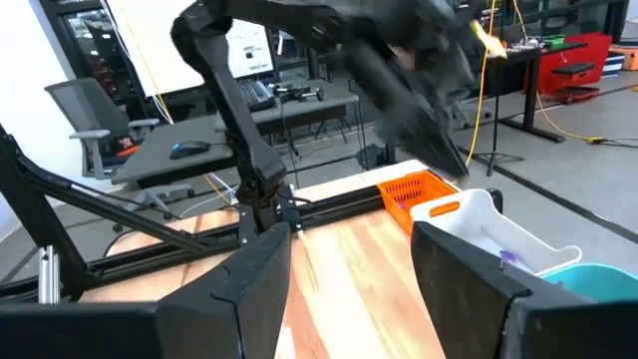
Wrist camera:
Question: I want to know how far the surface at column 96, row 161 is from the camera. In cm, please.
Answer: 235.5

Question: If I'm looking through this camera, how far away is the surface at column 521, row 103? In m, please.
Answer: 3.618

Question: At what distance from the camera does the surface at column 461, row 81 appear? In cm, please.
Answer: 36.8

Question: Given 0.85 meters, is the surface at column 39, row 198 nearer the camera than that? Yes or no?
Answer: yes

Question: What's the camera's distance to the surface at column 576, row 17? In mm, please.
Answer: 3644

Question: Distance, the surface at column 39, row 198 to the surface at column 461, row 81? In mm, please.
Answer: 648

